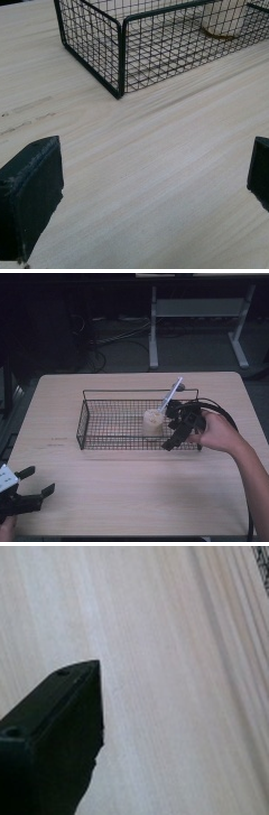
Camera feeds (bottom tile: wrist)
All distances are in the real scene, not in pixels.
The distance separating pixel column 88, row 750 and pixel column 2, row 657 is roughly 17.1 cm.
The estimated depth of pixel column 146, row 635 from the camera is 22.3 cm.
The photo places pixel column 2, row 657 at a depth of 24.8 cm.
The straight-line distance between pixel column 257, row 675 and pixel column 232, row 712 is 2.5 cm.
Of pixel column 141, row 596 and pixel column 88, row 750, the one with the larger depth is pixel column 141, row 596.
